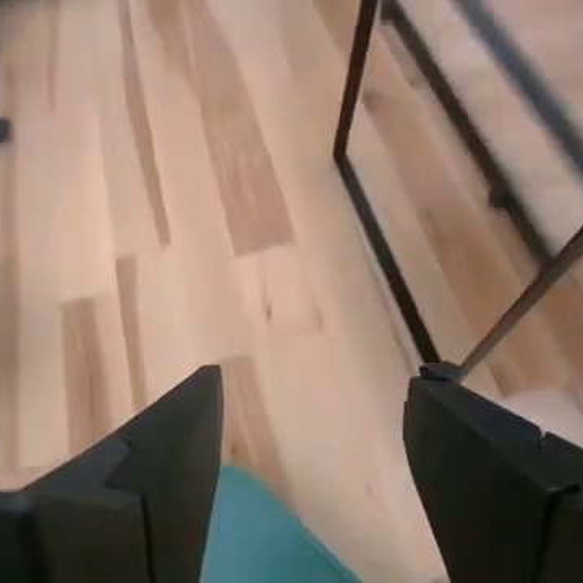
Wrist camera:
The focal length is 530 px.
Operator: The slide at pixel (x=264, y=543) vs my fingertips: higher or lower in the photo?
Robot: Lower
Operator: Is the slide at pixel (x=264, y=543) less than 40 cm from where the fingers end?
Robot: Yes
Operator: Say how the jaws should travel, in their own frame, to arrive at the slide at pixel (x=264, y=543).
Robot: Left: 0.9 cm, down: 15.7 cm, forward: 11.0 cm
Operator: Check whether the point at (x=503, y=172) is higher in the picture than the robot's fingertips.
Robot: Yes
